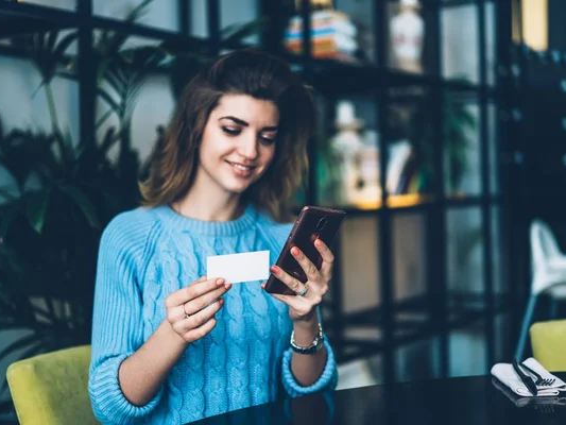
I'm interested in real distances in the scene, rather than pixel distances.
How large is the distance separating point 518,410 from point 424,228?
4.64 meters

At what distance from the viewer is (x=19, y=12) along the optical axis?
2106 millimetres

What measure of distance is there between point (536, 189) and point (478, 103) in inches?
37.1

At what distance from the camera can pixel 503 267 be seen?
6.01 meters

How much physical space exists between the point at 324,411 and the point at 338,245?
312cm

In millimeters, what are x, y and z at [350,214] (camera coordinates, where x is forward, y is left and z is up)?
(3902, -349, -8)

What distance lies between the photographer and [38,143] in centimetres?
240

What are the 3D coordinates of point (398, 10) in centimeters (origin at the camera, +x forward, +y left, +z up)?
(497, -76, 133)

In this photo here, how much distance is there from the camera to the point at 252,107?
5.64 feet

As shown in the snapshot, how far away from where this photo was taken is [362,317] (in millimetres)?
5021

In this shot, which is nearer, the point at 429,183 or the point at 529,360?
the point at 529,360

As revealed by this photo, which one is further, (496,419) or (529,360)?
(529,360)

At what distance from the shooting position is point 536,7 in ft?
20.5

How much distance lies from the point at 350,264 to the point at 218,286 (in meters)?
3.77

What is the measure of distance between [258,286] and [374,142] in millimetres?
2884

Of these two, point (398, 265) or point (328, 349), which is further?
point (398, 265)

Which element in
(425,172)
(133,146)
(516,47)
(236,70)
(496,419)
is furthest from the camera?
(516,47)

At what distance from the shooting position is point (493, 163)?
232 inches

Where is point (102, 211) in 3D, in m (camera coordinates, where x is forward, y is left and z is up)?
(2.26, 0.54, 0.00)

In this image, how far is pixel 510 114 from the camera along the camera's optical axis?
19.1ft

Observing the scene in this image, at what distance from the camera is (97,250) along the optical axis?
2298mm

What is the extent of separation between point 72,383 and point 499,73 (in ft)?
16.3

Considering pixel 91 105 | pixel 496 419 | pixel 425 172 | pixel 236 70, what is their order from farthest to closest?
pixel 425 172, pixel 91 105, pixel 236 70, pixel 496 419
